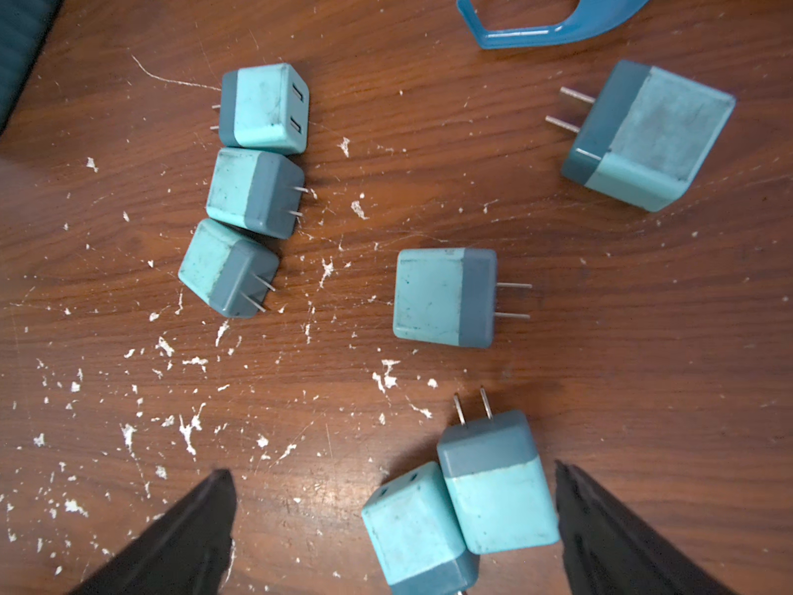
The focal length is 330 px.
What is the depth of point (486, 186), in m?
0.18
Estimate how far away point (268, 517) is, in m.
0.21
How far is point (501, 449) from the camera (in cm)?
14.4
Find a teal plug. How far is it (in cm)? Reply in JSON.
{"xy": [264, 93], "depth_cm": 19.0}
